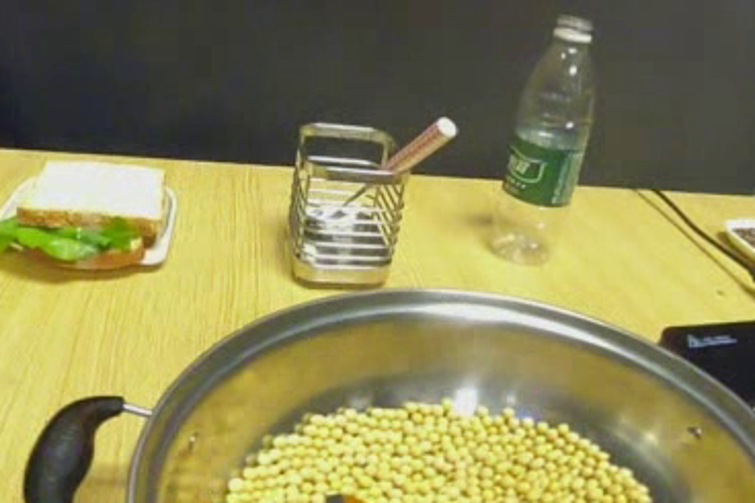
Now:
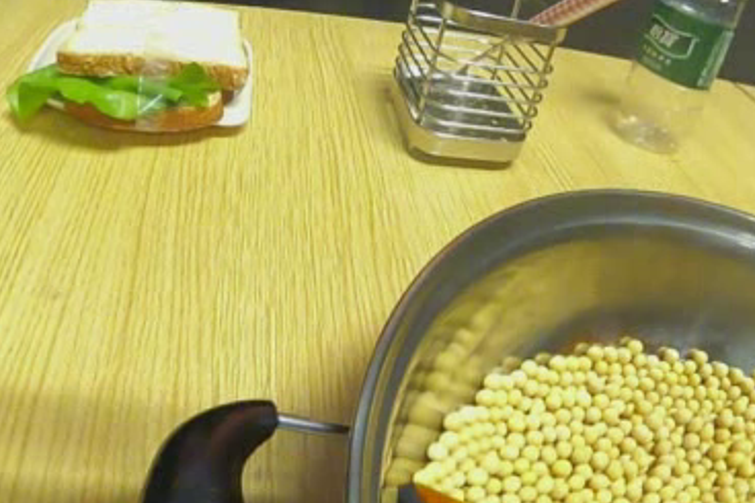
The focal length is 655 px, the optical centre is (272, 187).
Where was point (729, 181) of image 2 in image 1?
[597, 282]
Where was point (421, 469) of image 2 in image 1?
[241, 497]
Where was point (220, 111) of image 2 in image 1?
[142, 253]
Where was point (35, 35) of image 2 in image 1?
[3, 190]
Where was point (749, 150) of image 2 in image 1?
[629, 252]
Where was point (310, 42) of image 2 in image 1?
[224, 189]
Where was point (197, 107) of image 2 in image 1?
[123, 250]
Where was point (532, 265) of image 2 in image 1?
[327, 361]
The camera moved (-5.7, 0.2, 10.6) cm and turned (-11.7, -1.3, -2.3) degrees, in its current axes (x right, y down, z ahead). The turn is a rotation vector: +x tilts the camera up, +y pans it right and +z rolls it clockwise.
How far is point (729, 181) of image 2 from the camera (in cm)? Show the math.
In image 1: (597, 282)
Lens distortion: too large to triangulate
Depth ~ 40.8 cm
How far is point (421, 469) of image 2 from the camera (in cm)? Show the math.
In image 1: (241, 497)
Lens distortion: too large to triangulate
Depth ~ 17.6 cm
